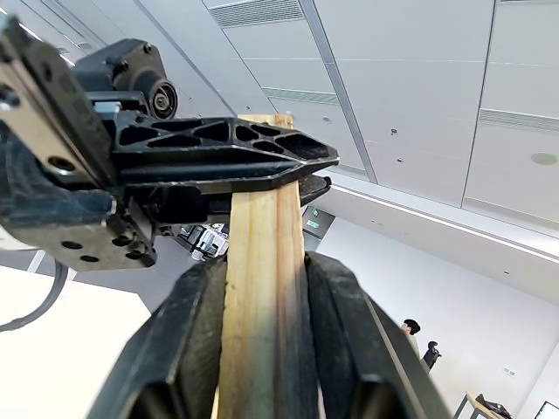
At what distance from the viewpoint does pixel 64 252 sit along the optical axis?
0.104 m

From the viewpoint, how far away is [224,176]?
104 mm

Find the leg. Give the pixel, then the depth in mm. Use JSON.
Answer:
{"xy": [261, 297], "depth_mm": 88}

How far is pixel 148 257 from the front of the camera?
12.1 cm

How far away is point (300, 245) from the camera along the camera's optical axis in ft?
0.323

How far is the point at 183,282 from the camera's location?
75 mm

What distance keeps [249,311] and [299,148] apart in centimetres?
7.3

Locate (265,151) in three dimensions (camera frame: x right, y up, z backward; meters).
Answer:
(-0.004, 0.031, -0.106)

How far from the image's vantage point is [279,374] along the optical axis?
76 mm

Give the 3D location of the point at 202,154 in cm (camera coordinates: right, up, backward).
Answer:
(-2.9, 2.9, -10.2)

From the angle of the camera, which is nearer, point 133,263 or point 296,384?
point 296,384

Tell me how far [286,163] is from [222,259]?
1.82 inches

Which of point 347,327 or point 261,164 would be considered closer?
point 347,327

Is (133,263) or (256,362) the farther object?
(133,263)

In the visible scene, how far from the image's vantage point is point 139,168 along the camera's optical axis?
99 millimetres

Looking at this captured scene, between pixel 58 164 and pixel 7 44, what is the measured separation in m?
0.033

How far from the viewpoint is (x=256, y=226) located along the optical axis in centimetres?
10.1

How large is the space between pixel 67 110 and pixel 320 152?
0.302 feet
